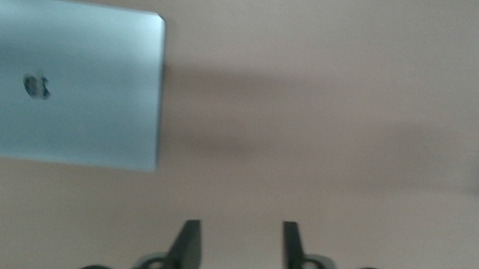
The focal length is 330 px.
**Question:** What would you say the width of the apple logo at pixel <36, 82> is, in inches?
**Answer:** 1.1 inches

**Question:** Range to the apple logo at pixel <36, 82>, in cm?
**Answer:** 40.7 centimetres

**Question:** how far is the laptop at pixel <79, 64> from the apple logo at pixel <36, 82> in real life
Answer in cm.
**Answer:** 6.1 centimetres

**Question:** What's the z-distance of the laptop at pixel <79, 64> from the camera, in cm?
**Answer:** 40.5 centimetres

